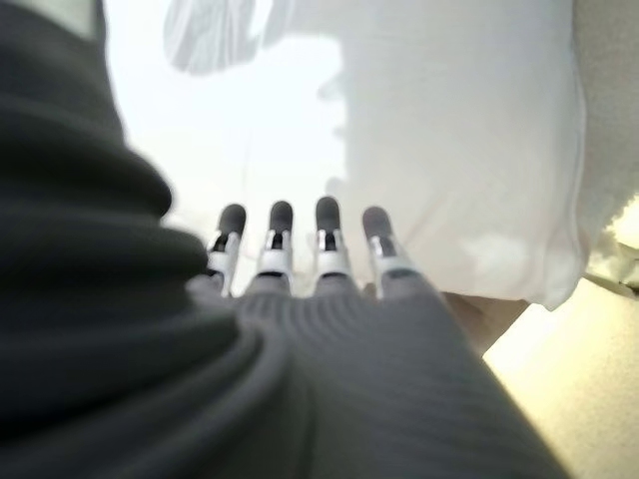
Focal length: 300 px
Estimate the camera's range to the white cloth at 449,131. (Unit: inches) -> 6.9
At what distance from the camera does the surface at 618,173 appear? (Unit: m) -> 0.219
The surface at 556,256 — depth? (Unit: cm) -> 18.2
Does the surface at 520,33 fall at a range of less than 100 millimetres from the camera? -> No
